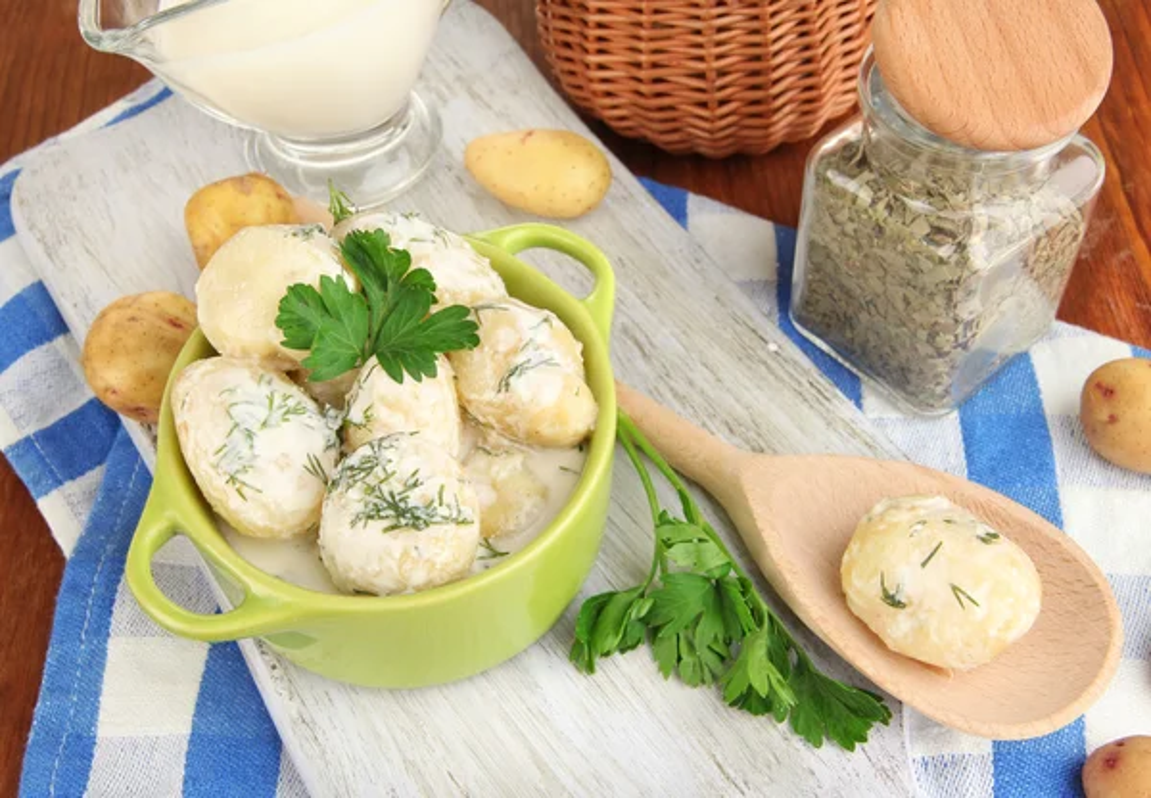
[request] For the boiled potato at 939,582, is its width over 10 centimetres?
[reply] no
[request] With the gripper opened to 9 centimetres, will the green ceramic pot at 422,616 fit between the fingers?
[reply] no
[request] Before I do anything, I need to know how wide the wooden spoon at 820,536 is. Use centimeters. Leave out the unit.
[reply] 6.3
[request] What size is the small potato at 254,445 along its longest edge, in centimeters? Leave out the unit.
[reply] 5.5
[request] the small potato at 254,445, width
Use centimeters. Leave out the unit.
[reply] 3.9
[request] Compute the depth of the wooden spoon at 820,536 in camera coordinates. Use centimeters. Leave out the unit.
[reply] 59.6
[request] How far apart, point to point, are the glass jar at 933,250 and the small potato at 254,445, in centimeters? Leave out the unit.
[reply] 21.7
